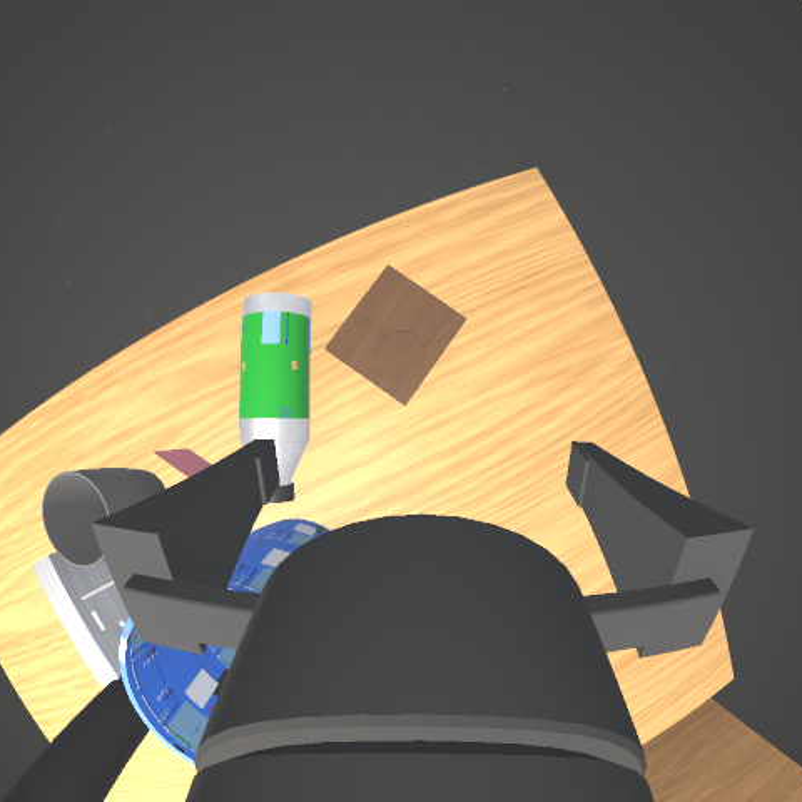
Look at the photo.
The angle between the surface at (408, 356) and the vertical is 90°.
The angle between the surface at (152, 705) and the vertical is 0°.
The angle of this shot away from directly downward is 4°.
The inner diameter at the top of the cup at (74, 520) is 6.9 centimeters.
